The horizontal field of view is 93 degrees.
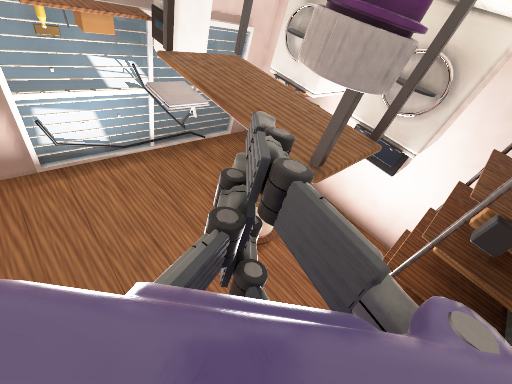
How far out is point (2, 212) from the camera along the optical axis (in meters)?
2.448

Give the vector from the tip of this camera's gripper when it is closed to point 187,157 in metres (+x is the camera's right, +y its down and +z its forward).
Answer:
(-1.092, -0.545, 3.724)

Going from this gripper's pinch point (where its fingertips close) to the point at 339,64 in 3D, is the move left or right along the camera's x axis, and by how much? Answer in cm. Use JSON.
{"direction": "right", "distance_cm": 3.1}

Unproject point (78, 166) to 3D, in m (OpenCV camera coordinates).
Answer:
(-2.309, -0.332, 3.141)

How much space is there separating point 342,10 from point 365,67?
0.055ft

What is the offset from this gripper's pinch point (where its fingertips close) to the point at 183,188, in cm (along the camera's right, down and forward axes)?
(-100.1, -4.1, 321.0)

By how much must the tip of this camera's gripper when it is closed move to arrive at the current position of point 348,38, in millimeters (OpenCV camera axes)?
(32, -34, -80)

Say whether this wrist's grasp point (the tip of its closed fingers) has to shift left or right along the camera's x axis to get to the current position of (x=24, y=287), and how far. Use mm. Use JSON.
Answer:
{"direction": "left", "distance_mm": 20}

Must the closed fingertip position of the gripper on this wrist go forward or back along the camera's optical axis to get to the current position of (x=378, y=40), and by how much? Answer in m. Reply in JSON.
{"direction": "back", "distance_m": 0.082}

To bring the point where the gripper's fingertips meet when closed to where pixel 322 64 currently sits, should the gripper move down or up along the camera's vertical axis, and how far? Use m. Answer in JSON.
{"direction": "up", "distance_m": 0.030}

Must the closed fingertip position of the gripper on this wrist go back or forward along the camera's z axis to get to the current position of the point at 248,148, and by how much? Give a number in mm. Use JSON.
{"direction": "back", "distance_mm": 23}

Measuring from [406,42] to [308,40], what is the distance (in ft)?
0.090

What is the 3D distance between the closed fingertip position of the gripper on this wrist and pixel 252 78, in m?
1.716

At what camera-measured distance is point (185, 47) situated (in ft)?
7.010

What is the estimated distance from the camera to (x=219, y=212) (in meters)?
0.094

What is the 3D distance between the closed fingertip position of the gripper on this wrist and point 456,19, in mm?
1384

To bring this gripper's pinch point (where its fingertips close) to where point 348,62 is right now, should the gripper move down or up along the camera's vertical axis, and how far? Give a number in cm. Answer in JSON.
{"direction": "up", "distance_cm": 2.9}

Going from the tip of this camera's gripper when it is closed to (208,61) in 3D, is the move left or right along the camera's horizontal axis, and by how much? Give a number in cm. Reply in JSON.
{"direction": "left", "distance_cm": 32.5}

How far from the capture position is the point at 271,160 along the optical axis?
0.094 meters

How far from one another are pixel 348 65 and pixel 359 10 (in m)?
0.013
